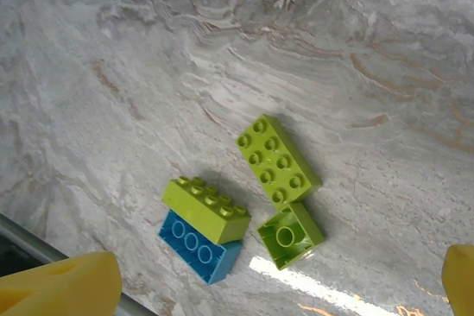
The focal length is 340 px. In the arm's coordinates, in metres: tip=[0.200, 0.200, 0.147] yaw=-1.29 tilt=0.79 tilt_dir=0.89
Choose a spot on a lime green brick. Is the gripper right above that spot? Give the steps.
Lime green brick: at (221, 220)
Spot straight below the gripper: (389, 225)
Gap right in the image ~ -0.106 m
Gap up in the image ~ 0.005 m
Image right, in the arm's axes = (cos(yaw), sin(yaw)) = (cos(-1.29), sin(-1.29)) = (0.277, -0.961)
Image up, in the arm's axes = (-sin(yaw), cos(yaw)) = (0.961, 0.277)
Move = gap right * image right + gap up * image up = -0.106 * (0.277, -0.961) + 0.005 * (0.961, 0.277) = (-0.025, 0.103) m
New position = tip + move = (0.200, 0.200) + (-0.025, 0.103) = (0.175, 0.303) m
Distance to move = sqrt((-0.025)**2 + 0.103**2) = 0.106 m
Lined up (within 0.02 m)? 0.106 >= 0.02, so no
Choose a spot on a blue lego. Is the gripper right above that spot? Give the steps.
Blue lego: at (211, 261)
Spot straight below the gripper: (389, 225)
Gap right in the image ~ -0.125 m
Gap up in the image ~ -0.026 m
Image right, in the arm's axes = (cos(yaw), sin(yaw)) = (cos(-1.29), sin(-1.29)) = (0.277, -0.961)
Image up, in the arm's axes = (-sin(yaw), cos(yaw)) = (0.961, 0.277)
Move = gap right * image right + gap up * image up = -0.125 * (0.277, -0.961) + (-0.026) * (0.961, 0.277) = (-0.060, 0.113) m
New position = tip + move = (0.200, 0.200) + (-0.060, 0.113) = (0.140, 0.313) m
Distance to move = sqrt((-0.060)**2 + 0.113**2) = 0.128 m
Lined up (within 0.02 m)? 0.128 >= 0.02, so no
